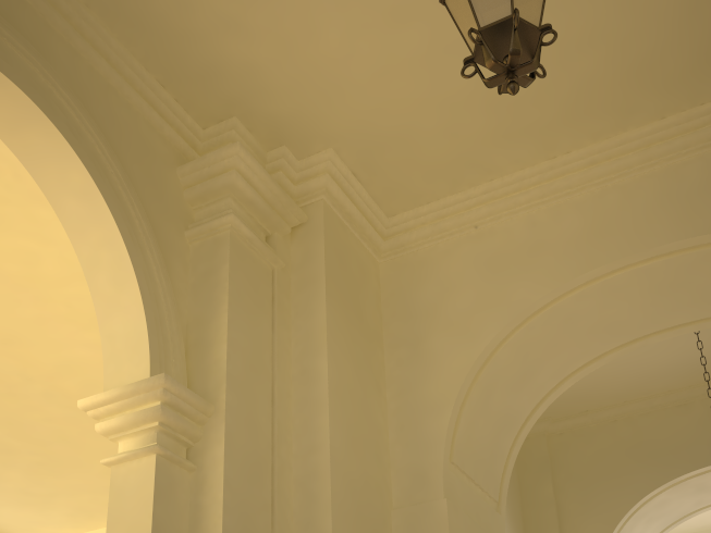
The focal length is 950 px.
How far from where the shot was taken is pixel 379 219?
832cm

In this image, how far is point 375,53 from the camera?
6980mm

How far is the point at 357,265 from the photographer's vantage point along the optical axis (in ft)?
26.3

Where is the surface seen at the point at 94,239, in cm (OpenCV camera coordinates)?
(-167, -16, 622)

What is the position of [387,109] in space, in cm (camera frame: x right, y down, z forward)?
(23, -114, 740)

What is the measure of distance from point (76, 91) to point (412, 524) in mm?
3780

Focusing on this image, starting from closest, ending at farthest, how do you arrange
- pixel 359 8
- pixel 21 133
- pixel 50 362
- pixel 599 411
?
pixel 21 133 < pixel 359 8 < pixel 50 362 < pixel 599 411

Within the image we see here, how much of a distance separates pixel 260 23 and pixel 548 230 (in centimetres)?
275

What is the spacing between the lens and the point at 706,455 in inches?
423

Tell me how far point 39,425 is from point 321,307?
594cm

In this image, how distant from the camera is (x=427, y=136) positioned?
7648 millimetres

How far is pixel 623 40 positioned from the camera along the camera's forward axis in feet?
22.9

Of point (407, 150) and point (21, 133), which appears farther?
point (407, 150)

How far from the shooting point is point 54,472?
12738 millimetres

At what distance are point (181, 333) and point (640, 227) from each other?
140 inches

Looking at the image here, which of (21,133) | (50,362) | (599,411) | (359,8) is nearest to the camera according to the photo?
(21,133)

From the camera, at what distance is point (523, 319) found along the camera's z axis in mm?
7601

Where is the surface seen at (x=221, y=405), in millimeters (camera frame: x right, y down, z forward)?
(-867, 889, 6113)

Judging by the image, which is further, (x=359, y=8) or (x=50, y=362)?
(x=50, y=362)

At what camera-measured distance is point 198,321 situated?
21.7 ft

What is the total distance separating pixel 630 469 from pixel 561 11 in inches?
244

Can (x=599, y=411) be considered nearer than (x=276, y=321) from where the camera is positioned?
No

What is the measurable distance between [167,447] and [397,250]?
322cm
